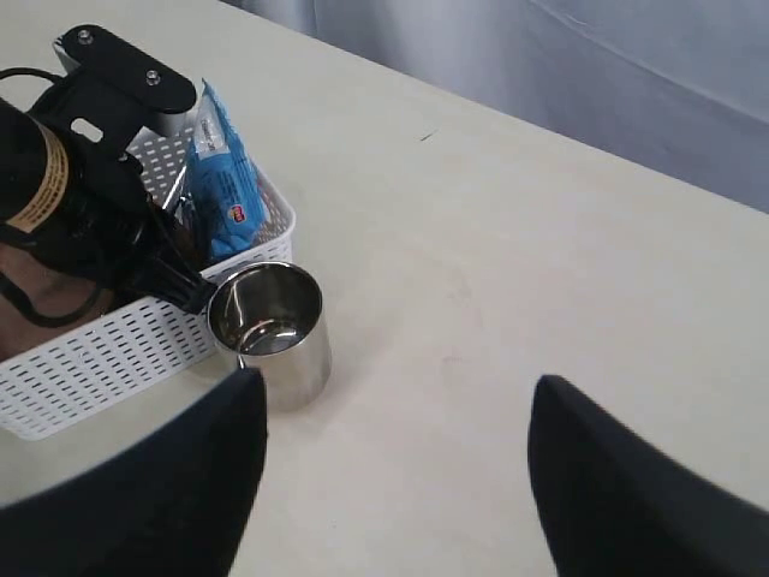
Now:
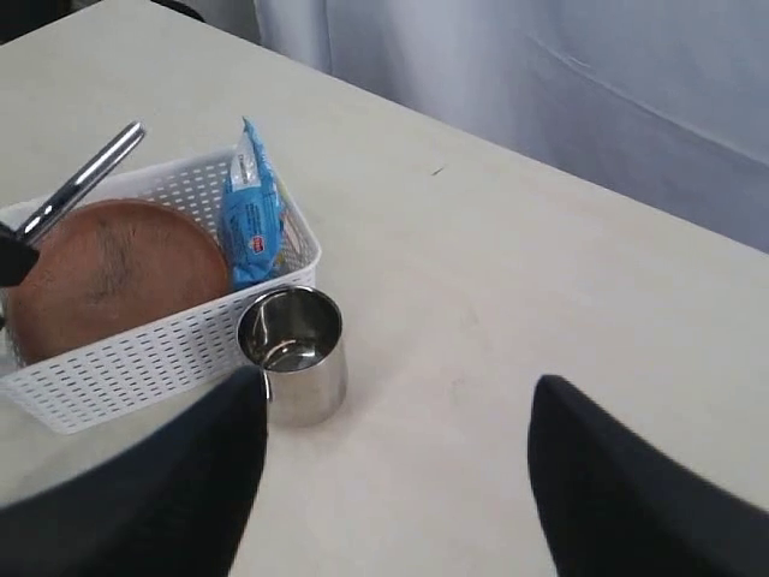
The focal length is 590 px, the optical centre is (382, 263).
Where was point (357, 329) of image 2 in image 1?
[340, 306]
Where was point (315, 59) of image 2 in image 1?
[300, 22]
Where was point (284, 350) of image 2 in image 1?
[261, 331]
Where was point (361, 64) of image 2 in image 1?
[346, 26]
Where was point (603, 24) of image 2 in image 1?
out of view
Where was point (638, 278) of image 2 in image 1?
[639, 245]
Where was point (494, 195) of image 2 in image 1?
[486, 161]
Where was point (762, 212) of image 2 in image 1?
[765, 173]
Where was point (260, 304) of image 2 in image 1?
[231, 283]
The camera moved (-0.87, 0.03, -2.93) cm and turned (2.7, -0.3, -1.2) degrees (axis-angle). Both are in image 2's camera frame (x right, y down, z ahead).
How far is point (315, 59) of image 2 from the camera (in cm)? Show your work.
Match in image 1: (300, 22)
Lens distortion: small
With the camera's turn undone = (300, 22) rotated by (-2.7, 0.3, 1.2) degrees = (309, 52)
Parallax in y = 52 - 59 = -7 px, too small to triangulate
Depth ≈ 105.1 cm
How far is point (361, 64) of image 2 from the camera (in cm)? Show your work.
Match in image 1: (346, 26)
Lens distortion: small
With the camera's turn undone = (346, 26) rotated by (-2.7, 0.3, 1.2) degrees = (354, 57)
Parallax in x = 354 - 361 = -7 px, too small to triangulate
Depth ≈ 101.8 cm
